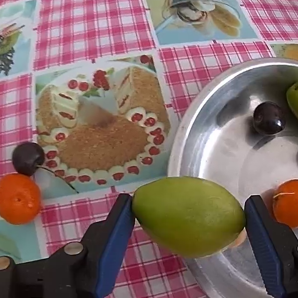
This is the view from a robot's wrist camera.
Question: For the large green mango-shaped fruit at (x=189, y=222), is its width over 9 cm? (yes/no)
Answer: No

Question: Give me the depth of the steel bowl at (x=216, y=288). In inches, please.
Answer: 5.3 in

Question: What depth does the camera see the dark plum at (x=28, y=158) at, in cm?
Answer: 15.9 cm

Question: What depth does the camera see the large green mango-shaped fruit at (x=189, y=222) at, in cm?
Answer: 10.0 cm

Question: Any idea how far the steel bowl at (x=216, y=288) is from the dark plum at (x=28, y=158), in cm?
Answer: 15.4 cm

